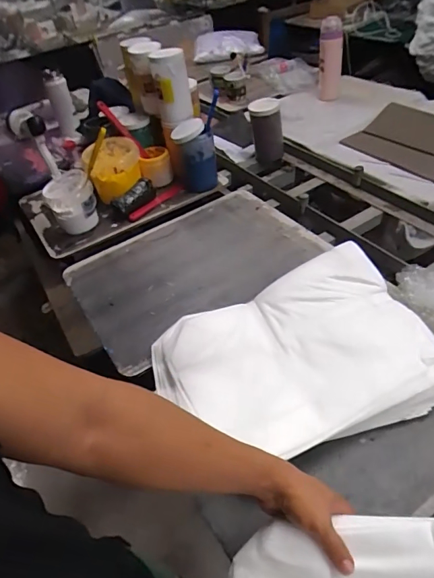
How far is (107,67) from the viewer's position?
2.509m

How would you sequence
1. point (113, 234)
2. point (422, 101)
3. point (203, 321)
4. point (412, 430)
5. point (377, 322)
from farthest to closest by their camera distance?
1. point (422, 101)
2. point (113, 234)
3. point (203, 321)
4. point (377, 322)
5. point (412, 430)

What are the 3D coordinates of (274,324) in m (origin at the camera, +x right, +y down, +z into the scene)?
(0.107, 0.065, 0.774)

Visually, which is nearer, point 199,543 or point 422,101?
point 199,543

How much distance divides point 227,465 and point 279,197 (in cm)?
89.0

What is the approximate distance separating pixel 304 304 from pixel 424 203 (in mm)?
554

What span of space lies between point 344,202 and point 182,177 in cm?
49.3

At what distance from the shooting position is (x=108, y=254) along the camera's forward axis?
3.614ft

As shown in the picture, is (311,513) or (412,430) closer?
(311,513)

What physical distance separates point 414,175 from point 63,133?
4.085 feet

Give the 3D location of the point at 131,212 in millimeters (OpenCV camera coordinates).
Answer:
(-239, -213, 1166)

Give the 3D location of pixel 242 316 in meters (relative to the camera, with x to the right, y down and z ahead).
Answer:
(0.049, 0.052, 0.804)

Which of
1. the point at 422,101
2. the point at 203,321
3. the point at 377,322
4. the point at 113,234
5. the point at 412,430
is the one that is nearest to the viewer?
the point at 412,430

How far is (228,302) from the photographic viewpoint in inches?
35.00

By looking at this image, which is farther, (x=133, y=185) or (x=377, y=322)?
(x=133, y=185)

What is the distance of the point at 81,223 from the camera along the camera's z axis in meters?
1.131

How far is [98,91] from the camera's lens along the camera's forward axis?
1593mm

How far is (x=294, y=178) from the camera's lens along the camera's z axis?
1.326 m

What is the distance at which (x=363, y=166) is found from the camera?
4.018 feet

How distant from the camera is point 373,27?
2359mm

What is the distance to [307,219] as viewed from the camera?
1106mm

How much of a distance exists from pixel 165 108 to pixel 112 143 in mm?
186

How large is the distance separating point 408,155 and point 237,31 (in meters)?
1.367
